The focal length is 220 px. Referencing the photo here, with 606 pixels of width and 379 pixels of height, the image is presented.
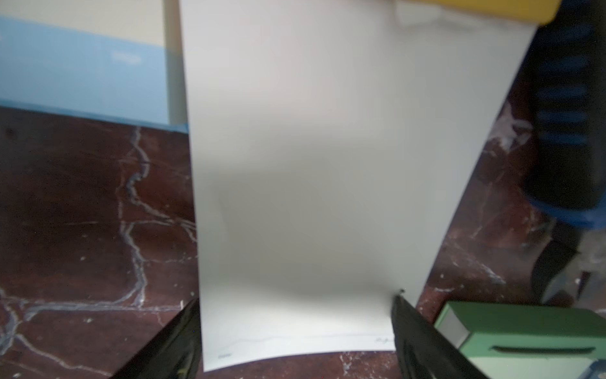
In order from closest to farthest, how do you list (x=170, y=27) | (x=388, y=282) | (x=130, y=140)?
(x=170, y=27)
(x=130, y=140)
(x=388, y=282)

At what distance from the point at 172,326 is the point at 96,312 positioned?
0.169 feet

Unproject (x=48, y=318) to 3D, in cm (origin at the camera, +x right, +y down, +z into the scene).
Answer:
(-11.3, 5.4, 9.4)

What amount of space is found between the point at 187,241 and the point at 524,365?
0.589 ft

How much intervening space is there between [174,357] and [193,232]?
39 mm

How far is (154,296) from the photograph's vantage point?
0.314ft

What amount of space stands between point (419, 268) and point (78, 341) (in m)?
0.16

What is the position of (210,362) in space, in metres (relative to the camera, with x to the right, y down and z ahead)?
(-0.040, 0.070, 0.094)

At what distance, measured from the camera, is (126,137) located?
0.07m

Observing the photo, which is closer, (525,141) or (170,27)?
(170,27)

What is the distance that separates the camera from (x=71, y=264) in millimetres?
85

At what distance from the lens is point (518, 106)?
0.08 meters

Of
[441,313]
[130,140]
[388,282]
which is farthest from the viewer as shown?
[441,313]

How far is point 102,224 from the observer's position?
0.264 ft

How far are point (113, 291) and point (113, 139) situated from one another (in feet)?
0.21

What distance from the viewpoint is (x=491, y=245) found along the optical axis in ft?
0.35

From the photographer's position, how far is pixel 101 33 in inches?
1.85

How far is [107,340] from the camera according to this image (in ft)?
0.34

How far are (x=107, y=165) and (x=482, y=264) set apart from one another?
0.17 meters

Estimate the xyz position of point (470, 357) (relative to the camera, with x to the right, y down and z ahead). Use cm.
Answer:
(8.2, 7.7, 11.1)

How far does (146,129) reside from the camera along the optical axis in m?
0.07

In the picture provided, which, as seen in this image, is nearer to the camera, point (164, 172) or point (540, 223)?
point (164, 172)

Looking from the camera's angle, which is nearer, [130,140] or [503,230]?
[130,140]
